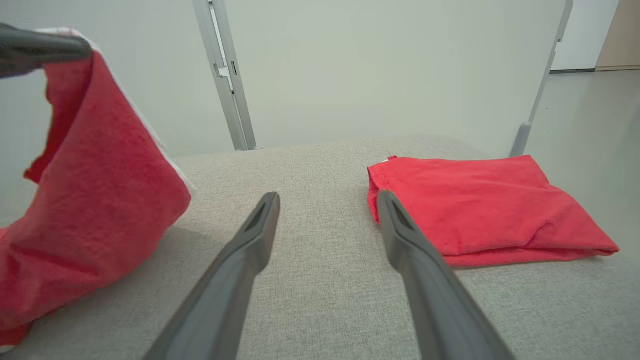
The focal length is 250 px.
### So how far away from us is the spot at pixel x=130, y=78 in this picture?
696 mm

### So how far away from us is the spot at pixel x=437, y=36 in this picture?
703 mm

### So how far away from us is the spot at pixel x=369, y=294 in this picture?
213 mm

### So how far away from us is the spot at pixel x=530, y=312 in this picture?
193 mm

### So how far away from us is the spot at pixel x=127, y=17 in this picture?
623 mm

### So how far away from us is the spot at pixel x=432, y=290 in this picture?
65 mm

